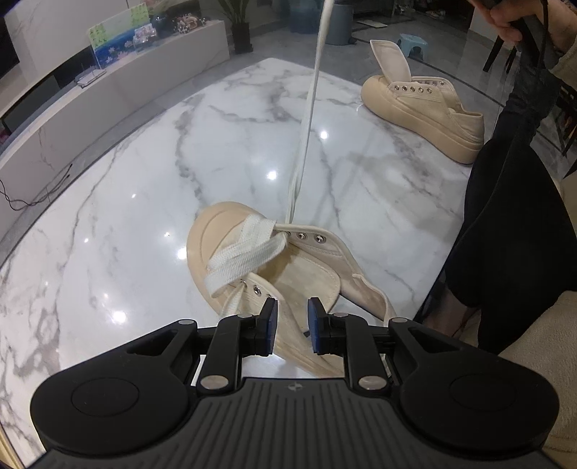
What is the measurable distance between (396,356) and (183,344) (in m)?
0.07

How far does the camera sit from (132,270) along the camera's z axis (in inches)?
11.72

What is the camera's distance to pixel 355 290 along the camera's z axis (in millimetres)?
227

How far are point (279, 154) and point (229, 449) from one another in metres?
0.39

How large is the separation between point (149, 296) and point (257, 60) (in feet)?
5.51

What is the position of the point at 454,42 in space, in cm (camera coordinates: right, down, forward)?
(182.5, -224.2, 200.9)

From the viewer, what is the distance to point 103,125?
108.8 centimetres

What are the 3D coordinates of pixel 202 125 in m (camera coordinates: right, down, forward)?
(-0.166, -0.208, 0.438)

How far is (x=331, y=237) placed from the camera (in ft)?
0.68

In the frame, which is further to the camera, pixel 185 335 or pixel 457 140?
pixel 457 140

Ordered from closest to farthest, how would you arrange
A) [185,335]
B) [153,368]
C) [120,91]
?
1. [153,368]
2. [185,335]
3. [120,91]

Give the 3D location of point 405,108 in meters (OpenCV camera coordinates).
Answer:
(0.190, -0.223, 0.390)

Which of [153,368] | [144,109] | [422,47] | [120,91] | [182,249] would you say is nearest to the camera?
[153,368]

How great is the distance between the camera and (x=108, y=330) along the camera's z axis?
0.844ft

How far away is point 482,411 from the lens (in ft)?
0.12

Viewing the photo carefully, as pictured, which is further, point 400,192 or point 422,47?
point 422,47

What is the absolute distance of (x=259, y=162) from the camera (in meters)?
0.38

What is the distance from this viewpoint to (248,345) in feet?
0.34

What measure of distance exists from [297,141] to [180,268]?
10.13 inches

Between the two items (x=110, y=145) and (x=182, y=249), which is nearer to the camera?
(x=182, y=249)

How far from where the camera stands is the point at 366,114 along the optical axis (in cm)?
44.6

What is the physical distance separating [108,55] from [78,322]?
5.110 feet

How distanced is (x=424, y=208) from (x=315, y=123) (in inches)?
9.11
